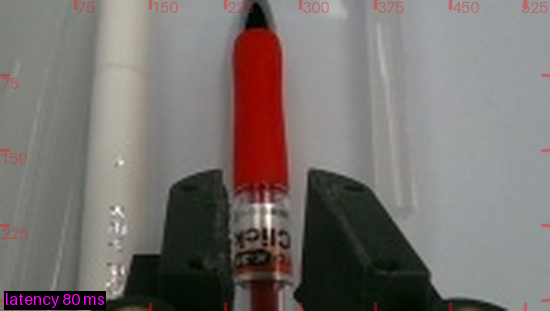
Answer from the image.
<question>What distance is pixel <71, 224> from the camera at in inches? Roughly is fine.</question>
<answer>5</answer>
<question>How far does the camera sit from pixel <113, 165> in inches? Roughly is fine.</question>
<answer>5</answer>
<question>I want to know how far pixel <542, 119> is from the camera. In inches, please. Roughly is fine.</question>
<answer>6</answer>
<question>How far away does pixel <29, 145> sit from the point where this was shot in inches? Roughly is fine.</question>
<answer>5</answer>
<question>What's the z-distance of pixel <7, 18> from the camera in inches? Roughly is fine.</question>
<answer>5</answer>
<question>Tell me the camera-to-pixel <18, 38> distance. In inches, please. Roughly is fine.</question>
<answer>5</answer>
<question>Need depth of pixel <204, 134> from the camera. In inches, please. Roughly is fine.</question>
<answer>6</answer>
